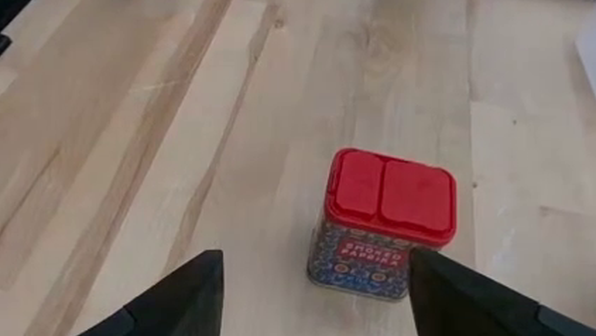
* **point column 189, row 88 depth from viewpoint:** 380 millimeters.
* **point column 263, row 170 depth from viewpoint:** 336 millimeters.
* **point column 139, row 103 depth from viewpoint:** 363 millimeters.
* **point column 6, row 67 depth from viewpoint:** 373 millimeters.
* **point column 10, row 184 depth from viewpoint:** 303 millimeters.
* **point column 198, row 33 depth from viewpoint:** 425 millimeters.
